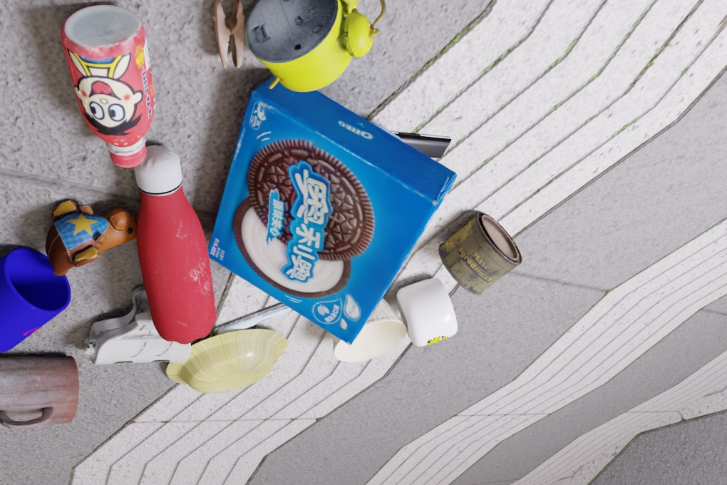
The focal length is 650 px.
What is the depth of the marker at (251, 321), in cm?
92.9
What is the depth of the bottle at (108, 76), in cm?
54.3
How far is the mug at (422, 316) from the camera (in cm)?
99.8
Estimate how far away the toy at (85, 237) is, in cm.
68.3
